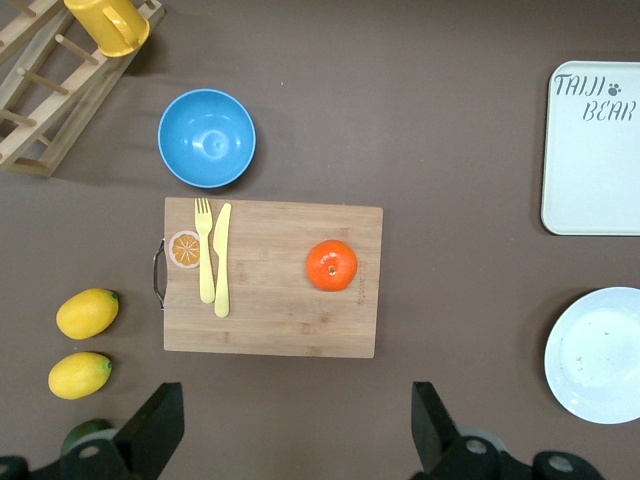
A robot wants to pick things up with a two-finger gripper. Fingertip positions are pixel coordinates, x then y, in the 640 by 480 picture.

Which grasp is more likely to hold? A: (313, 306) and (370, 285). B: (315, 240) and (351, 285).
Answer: B

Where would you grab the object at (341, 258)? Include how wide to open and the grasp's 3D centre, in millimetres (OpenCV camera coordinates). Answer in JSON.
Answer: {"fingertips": [[302, 273], [361, 254]], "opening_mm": 90, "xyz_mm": [12, 29, 569]}

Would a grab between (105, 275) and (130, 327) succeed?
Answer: No

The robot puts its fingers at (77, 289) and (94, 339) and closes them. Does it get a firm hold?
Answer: Yes

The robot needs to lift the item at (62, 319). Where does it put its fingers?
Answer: [[78, 286], [104, 337]]

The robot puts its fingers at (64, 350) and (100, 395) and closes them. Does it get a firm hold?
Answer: Yes

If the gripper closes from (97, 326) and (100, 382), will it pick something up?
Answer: No

